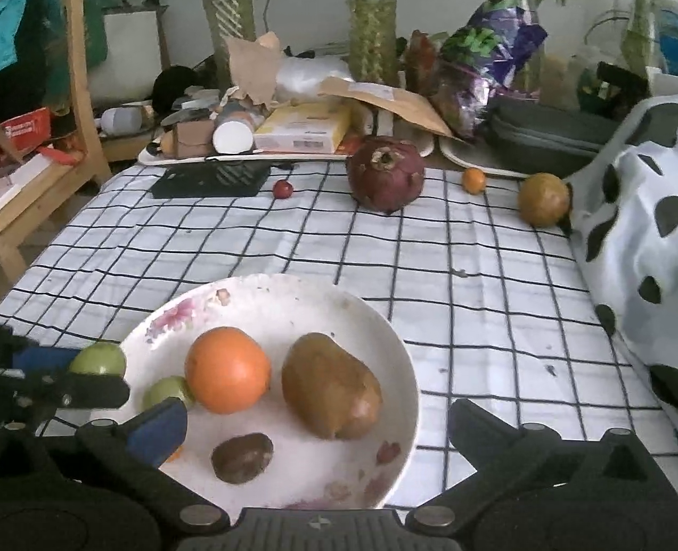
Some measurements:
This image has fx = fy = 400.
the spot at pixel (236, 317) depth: 28.4 centimetres
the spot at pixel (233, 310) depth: 28.5 centimetres
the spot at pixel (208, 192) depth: 44.7 centimetres
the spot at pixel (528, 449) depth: 7.5 centimetres
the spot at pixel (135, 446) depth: 8.5 centimetres
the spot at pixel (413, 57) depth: 79.6 centimetres
